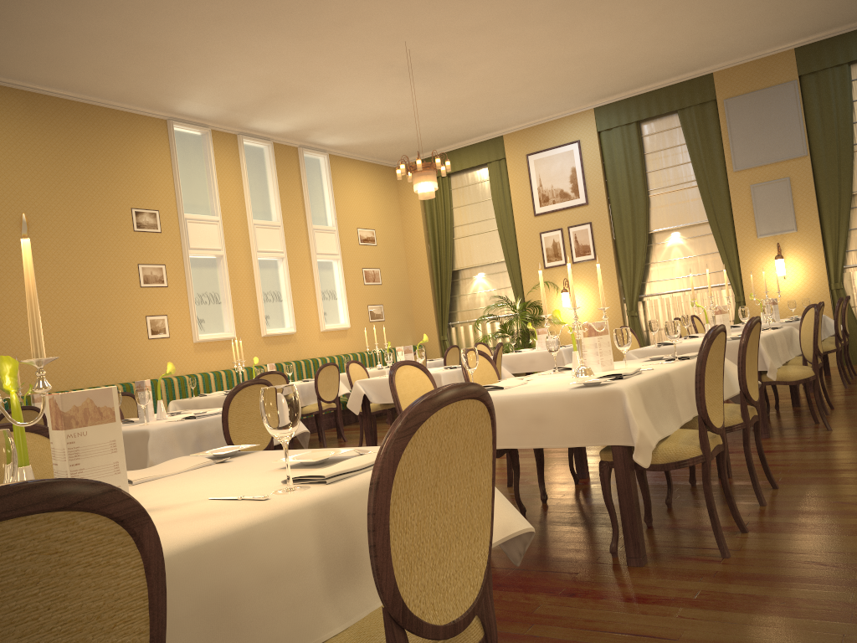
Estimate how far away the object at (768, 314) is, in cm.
660.3
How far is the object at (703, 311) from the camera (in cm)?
661.3
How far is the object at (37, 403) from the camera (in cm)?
657.3
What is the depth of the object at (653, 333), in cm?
616.6
